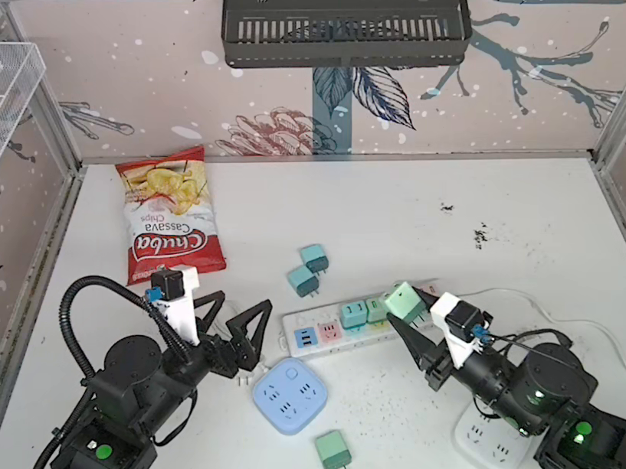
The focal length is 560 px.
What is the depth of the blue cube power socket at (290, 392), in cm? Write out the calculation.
Real size ~ 10.3 cm
Endpoints: (266, 416), (313, 368)
Apparent size = sqrt((313 - 266)**2 + (416 - 368)**2) = 67 px
Depth = focal length * real size / apparent size = 560 * 10.3 / 67 = 86.1 cm
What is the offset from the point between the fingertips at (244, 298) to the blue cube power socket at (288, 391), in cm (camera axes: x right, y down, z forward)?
5.4, 16.8, 13.1
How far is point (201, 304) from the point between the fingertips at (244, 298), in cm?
5.9
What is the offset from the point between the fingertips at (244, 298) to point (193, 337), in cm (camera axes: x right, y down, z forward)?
-5.0, 3.0, -8.8
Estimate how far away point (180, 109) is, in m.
1.18
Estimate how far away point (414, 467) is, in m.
0.83
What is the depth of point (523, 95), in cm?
116.2
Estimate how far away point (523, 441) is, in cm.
82.1
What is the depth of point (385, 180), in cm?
120.8
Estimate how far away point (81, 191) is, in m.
1.19
